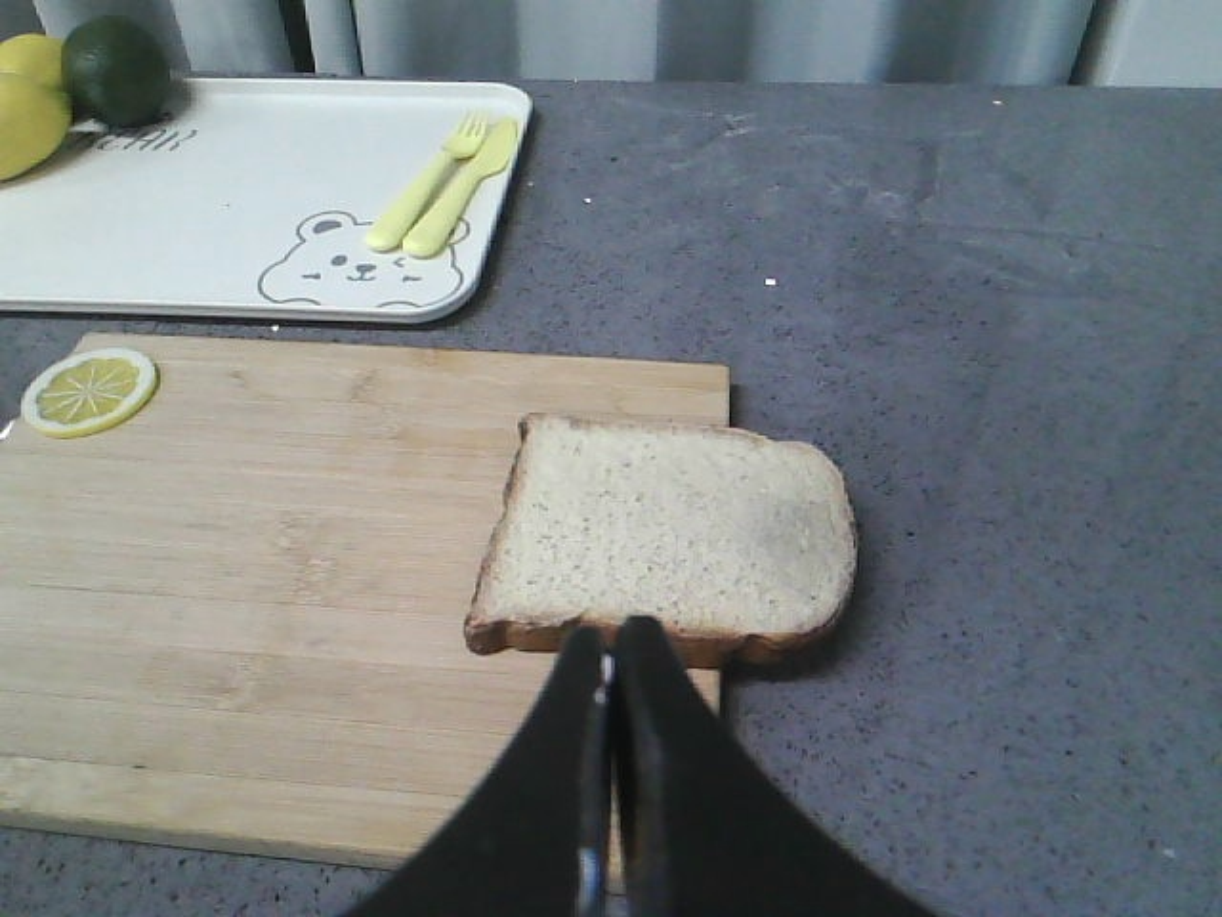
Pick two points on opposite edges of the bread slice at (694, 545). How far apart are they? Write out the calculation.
Real span: about 13.4 cm
Edges: (496, 532), (854, 556)
Span in the image = sqrt((854 - 496)^2 + (556 - 532)^2) = 359 px
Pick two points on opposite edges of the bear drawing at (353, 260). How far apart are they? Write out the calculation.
Real span: about 10.4 cm
Edges: (285, 255), (458, 268)
Span in the image = sqrt((458 - 285)^2 + (268 - 255)^2) = 173 px
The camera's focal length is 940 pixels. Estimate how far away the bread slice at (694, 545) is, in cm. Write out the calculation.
Distance from the camera = focal length * real span / span in the image = 940 * 13.4 / 359 = 35.1 cm
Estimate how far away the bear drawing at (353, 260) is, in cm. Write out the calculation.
Distance from the camera = focal length * real span / span in the image = 940 * 10.4 / 173 = 56.5 cm
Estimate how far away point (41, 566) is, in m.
0.38
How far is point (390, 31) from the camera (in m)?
0.71
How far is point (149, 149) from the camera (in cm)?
64.1
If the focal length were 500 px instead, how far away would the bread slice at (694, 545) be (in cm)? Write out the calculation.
Distance from the camera = focal length * real span / span in the image = 500 * 13.4 / 359 = 18.7 cm
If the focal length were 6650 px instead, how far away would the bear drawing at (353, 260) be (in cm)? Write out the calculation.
Distance from the camera = focal length * real span / span in the image = 6650 * 10.4 / 173 = 399.8 cm
